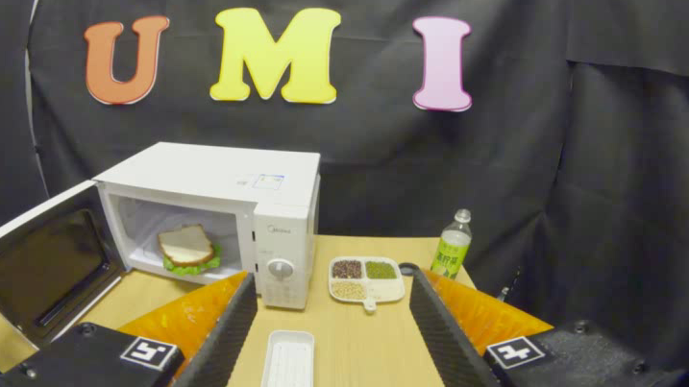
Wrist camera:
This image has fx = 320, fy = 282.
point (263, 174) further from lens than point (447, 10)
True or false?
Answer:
False.
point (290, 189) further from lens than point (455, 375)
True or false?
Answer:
True.
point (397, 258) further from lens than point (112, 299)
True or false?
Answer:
True.
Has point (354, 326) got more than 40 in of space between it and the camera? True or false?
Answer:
False.
